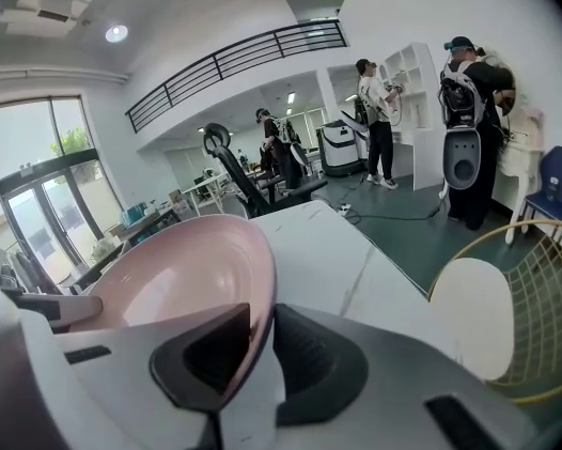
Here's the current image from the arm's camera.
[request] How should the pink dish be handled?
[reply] Grip the rim gently; avoid dropping it.
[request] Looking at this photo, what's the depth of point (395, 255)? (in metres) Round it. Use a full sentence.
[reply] The z-distance from the camera to point (395, 255) is 1.1 m.
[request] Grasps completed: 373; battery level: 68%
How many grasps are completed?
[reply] 373 grasps have been completed.
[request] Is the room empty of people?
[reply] No, there are people in the background.
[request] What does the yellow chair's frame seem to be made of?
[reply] It seems to be made of metal wire.
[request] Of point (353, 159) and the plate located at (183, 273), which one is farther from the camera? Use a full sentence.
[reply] Depth comparison of the plate located at (183, 273) and point (353, 159): the farther is point (353, 159).
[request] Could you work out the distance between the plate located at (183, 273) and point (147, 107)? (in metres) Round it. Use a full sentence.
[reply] distance from the plate located at (183, 273) to point (147, 107) is roughly 5.7 m
